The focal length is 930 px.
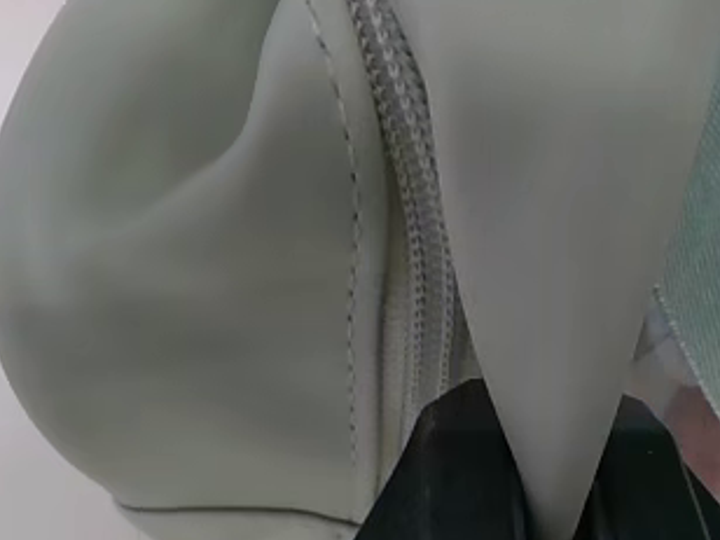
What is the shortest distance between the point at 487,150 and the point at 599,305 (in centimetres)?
1.4

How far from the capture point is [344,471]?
12.2cm

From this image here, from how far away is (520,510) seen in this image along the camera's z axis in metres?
0.068

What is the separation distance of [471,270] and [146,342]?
0.052 meters

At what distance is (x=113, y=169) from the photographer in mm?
105

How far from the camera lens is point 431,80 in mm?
74

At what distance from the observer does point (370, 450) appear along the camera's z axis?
0.116 meters

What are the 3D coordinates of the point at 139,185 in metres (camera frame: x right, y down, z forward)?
(-0.024, -0.009, 0.104)

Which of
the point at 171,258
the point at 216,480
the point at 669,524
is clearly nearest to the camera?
the point at 669,524

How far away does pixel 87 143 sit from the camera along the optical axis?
0.105 metres

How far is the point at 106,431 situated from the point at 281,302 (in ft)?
0.118

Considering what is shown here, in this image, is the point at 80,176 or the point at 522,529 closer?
the point at 522,529

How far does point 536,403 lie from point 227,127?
0.048 m

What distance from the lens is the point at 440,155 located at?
7.4 centimetres

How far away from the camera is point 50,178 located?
109 mm

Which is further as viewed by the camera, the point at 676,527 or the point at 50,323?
the point at 50,323

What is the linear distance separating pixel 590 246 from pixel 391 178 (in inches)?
1.10

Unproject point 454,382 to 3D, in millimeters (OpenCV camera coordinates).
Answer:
(10, 12, 100)

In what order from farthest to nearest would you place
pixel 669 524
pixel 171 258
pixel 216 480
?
pixel 216 480
pixel 171 258
pixel 669 524

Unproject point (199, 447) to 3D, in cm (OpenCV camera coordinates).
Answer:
(-2.1, 2.4, 12.5)

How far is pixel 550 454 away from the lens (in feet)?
0.227
